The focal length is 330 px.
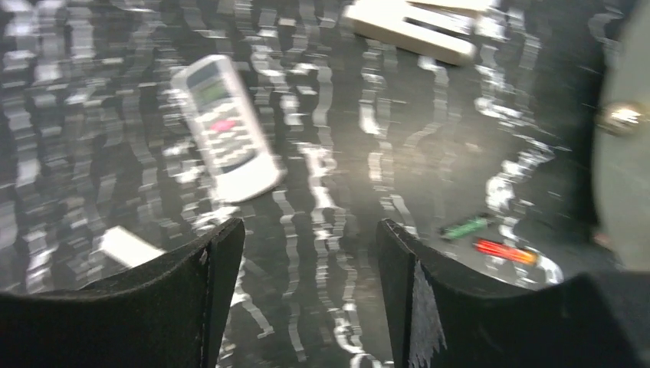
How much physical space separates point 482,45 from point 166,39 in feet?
0.98

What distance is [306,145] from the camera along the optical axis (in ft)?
1.00

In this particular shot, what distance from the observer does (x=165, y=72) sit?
331 mm

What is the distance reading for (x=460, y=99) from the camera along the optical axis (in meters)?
0.28

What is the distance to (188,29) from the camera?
0.33 meters

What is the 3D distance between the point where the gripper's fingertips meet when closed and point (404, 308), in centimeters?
6.1

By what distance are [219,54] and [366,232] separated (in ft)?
0.72

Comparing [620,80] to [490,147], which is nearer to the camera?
[620,80]

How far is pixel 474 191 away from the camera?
28.0 centimetres

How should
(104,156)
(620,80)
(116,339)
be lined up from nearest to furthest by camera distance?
(116,339)
(620,80)
(104,156)

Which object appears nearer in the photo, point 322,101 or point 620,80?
point 620,80

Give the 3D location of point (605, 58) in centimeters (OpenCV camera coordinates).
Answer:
(22.5, -10.3, 26.4)

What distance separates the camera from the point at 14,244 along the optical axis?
1.183 ft

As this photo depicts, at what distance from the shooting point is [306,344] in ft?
1.00

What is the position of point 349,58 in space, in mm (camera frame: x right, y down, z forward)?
(22, -116, 300)

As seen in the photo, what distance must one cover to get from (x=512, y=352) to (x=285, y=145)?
0.900 feet

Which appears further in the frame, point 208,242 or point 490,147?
point 490,147

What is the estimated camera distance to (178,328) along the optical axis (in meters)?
0.09

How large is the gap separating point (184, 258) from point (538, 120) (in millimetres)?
289

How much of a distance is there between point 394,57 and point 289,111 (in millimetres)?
105

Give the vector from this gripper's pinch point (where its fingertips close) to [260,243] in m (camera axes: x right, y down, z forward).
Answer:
(-0.053, 0.035, 0.163)

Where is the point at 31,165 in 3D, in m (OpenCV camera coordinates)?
(-0.321, -0.024, 0.358)

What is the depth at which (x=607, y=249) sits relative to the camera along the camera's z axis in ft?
0.86

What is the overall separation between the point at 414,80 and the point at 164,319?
0.892 feet

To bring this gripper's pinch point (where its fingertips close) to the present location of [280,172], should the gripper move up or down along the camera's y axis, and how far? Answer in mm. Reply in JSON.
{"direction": "up", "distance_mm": 31}

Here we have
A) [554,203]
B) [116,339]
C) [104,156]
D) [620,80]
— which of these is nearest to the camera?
[116,339]

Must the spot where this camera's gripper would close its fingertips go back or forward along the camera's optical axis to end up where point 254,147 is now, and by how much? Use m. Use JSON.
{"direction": "forward", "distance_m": 0.147}
